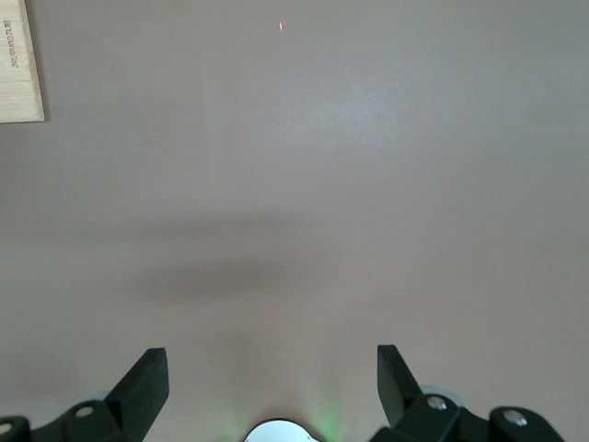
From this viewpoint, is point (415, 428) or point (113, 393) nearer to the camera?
point (415, 428)

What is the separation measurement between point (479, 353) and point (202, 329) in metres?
0.54

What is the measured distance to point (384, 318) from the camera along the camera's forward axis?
26.84 inches

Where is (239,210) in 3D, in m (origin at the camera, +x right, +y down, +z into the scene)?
(-0.103, -0.022, 0.644)

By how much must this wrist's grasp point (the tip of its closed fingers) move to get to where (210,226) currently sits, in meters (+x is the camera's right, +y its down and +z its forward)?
(-0.147, -0.053, 0.486)

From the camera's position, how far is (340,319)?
2.240ft

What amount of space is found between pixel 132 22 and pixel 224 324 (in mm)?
555

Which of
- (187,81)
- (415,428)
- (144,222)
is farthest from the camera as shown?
(144,222)

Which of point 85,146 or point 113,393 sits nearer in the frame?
point 113,393

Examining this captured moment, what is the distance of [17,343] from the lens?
69.2 cm

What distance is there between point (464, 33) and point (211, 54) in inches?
16.73

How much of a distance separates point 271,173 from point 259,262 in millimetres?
166

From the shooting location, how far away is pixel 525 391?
711 millimetres

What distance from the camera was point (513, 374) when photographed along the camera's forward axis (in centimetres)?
70.3

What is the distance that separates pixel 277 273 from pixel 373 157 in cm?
27.4

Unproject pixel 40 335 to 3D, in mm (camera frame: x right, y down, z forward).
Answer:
(-500, 221, 689)

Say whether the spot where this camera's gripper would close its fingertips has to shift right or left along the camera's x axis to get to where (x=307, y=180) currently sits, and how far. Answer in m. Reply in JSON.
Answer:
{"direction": "right", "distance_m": 0.030}

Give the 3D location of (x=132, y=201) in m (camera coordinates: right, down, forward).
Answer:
(-0.296, -0.038, 0.641)

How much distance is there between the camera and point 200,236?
0.65 meters

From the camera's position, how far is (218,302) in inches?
26.63

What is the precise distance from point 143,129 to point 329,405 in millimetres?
638

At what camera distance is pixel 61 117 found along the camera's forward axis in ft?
2.01

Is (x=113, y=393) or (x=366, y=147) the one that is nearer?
(x=113, y=393)

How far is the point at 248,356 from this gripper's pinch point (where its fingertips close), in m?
0.58

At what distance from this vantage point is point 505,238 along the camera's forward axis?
25.70 inches

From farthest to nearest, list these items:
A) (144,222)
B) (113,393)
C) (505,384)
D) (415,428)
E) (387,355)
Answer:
(505,384), (144,222), (387,355), (113,393), (415,428)

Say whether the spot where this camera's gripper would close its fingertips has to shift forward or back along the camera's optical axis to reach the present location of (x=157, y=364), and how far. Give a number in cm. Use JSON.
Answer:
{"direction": "back", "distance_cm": 2.4}
